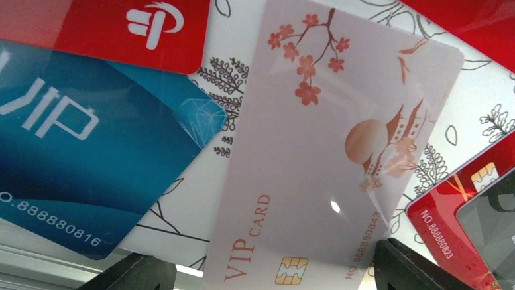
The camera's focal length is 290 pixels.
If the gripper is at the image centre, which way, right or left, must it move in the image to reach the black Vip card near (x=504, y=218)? right
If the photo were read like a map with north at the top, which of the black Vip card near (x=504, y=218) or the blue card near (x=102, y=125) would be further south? the black Vip card
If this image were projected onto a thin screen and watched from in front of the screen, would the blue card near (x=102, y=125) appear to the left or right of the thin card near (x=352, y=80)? left
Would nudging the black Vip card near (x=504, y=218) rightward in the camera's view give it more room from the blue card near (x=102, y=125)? yes
